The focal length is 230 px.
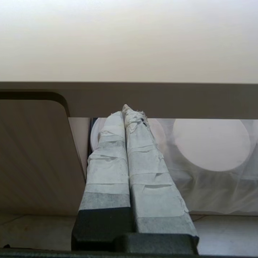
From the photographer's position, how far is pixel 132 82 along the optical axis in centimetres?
31.0

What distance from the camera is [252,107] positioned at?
0.379 m

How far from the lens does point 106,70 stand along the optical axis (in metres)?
0.317

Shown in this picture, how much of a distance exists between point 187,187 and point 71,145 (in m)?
0.437

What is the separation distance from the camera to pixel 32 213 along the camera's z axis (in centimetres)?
100.1

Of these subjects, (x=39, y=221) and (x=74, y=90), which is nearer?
(x=74, y=90)

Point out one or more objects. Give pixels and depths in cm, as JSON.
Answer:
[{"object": "thin white cloth", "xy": [233, 190], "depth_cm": 75.3}, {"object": "counter", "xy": [104, 40], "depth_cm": 35.2}]

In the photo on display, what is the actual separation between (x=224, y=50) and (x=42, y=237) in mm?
1027

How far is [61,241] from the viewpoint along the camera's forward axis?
3.252 ft

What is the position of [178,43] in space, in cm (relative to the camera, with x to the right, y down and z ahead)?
(7.5, -13.0, 35.8)

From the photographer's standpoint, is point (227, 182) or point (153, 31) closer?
point (153, 31)

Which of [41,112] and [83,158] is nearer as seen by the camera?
[41,112]

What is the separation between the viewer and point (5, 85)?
0.299 meters

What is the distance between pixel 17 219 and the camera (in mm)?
1021

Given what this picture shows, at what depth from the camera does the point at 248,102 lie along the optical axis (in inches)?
14.41

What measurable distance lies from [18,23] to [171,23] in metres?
0.255

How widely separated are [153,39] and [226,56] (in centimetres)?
11.1

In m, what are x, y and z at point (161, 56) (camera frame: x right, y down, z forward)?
(0.046, -0.106, 0.340)
